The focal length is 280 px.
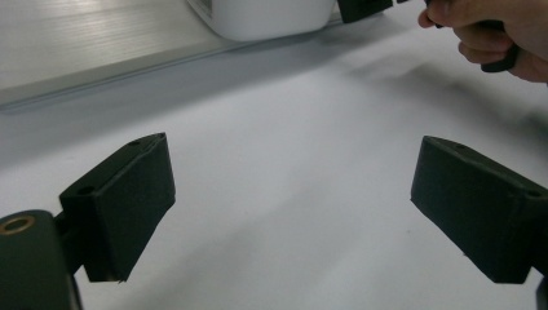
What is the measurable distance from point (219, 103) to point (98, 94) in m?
0.08

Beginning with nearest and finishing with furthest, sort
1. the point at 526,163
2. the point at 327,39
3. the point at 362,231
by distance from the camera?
the point at 362,231 → the point at 526,163 → the point at 327,39

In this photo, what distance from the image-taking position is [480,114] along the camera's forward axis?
25.8 centimetres

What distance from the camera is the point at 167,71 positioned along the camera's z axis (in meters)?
0.21

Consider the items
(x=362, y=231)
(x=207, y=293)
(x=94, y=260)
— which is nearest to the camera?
(x=94, y=260)

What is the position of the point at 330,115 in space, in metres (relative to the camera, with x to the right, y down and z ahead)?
(0.043, -0.030, 0.215)

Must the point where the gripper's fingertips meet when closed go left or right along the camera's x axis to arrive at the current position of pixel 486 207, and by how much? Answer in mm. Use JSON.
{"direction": "right", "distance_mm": 45}

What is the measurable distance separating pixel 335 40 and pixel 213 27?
0.13m

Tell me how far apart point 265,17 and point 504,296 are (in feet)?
0.77

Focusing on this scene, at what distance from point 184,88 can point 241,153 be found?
7.0 cm

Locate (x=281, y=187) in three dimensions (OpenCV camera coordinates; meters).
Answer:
(0.004, 0.019, 0.166)

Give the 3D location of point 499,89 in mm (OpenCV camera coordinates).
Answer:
(237, -69, 293)

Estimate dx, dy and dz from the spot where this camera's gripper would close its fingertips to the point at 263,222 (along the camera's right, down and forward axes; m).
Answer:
(-0.016, 0.034, 0.039)

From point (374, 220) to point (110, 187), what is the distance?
141 millimetres

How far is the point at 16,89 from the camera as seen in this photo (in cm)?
15.6

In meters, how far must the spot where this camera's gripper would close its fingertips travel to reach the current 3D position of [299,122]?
0.10

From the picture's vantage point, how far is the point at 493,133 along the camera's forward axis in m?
0.24

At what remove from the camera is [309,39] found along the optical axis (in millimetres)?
282

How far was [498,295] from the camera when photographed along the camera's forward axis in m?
0.15

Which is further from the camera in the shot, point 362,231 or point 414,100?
point 414,100

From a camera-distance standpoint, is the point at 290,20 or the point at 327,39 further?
the point at 327,39

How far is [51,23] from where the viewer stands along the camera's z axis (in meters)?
0.20

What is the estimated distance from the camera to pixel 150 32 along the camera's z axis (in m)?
0.22

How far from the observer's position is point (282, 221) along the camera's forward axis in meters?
0.15

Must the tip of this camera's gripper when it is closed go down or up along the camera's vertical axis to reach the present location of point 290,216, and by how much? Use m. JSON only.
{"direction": "down", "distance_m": 0.032}

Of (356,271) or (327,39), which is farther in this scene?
(327,39)

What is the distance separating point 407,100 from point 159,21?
0.735ft
